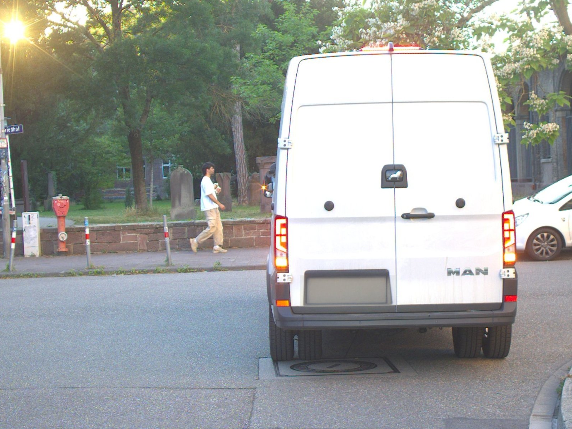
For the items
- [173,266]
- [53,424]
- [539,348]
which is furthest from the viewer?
[173,266]

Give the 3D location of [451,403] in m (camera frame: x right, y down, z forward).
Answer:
(1.18, 1.33, 8.69)

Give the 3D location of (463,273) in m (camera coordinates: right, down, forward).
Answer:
(1.36, 0.45, 9.40)

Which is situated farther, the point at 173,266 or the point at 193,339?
the point at 173,266

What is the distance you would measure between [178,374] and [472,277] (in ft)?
8.19

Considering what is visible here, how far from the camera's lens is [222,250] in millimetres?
25555

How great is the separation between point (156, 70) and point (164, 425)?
33056 millimetres

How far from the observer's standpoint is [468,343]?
10.5m

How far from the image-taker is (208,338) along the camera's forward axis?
484 inches

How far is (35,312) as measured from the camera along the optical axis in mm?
15412

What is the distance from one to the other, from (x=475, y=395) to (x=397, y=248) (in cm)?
127

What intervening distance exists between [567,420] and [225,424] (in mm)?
2250

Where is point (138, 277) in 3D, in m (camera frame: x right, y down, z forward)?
(-2.53, 1.08, 21.08)

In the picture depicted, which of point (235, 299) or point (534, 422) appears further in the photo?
point (235, 299)

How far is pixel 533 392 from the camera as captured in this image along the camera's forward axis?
907 centimetres

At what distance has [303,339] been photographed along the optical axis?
31.6ft

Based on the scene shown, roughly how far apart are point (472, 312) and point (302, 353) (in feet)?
5.64

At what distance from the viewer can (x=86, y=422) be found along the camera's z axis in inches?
318

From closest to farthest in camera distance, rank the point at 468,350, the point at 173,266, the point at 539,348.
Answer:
1. the point at 468,350
2. the point at 539,348
3. the point at 173,266

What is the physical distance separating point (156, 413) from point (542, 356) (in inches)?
158

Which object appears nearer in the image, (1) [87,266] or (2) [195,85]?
(1) [87,266]

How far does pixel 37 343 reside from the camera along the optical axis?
12239mm

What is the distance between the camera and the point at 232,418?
8243mm
